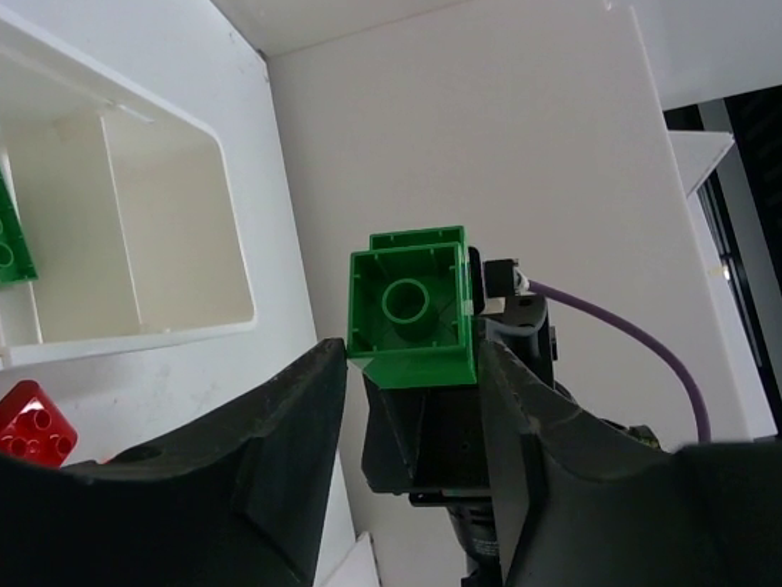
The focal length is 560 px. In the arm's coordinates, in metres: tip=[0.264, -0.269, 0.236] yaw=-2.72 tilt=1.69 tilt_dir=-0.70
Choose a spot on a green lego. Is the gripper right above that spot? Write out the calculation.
Green lego: pixel (411, 292)
Going straight down, the gripper lands: left of the image
Offset right in the image ≈ -0.012 m (as if seen from straight overhead; perspective puts the point's pixel right of the landing spot)
Offset up in the image ≈ 0.013 m
Image right, in the arm's axes = (cos(yaw), sin(yaw)) = (cos(-2.72), sin(-2.72)) = (-0.912, -0.409)
Image up, in the arm's axes = (-sin(yaw), cos(yaw)) = (0.409, -0.912)
Move = offset right × image right + offset up × image up = -0.012 × (-0.912, -0.409) + 0.013 × (0.409, -0.912) = (0.016, -0.007) m
New position = tip + move = (0.264, -0.269) + (0.016, -0.007) = (0.280, -0.276) m
Distance to move = √(0.016² + (-0.007)²) = 0.017 m
Lined up (within 0.02 m)? 0.017 < 0.02, so yes
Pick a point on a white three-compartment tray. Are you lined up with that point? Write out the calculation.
White three-compartment tray: pixel (100, 139)
Going straight down, the gripper lands: left of the image
Offset right in the image ≈ -0.074 m (as if seen from straight overhead; perspective puts the point's pixel right of the landing spot)
Offset up in the image ≈ 0.181 m
Image right, in the arm's axes = (cos(yaw), sin(yaw)) = (cos(-2.72), sin(-2.72)) = (-0.912, -0.409)
Image up, in the arm's axes = (-sin(yaw), cos(yaw)) = (0.409, -0.912)
Move = offset right × image right + offset up × image up = -0.074 × (-0.912, -0.409) + 0.181 × (0.409, -0.912) = (0.142, -0.135) m
New position = tip + move = (0.264, -0.269) + (0.142, -0.135) = (0.406, -0.404) m
Distance to move = √(0.142² + (-0.135)²) = 0.196 m
Lined up (within 0.02 m)? 0.196 ≥ 0.02, so no
